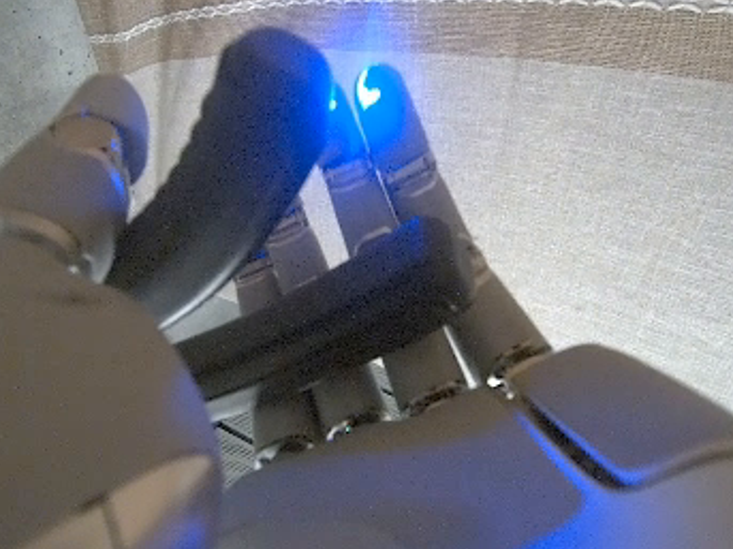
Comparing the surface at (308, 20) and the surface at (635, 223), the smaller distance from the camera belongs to the surface at (635, 223).
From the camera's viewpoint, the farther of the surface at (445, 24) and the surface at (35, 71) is the surface at (35, 71).
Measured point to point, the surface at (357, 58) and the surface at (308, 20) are seven centimetres apart.
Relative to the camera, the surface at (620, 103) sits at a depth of forty-six centimetres.
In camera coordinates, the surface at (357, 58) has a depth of fifty-seven centimetres.
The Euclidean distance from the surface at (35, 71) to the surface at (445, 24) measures seventy centimetres.
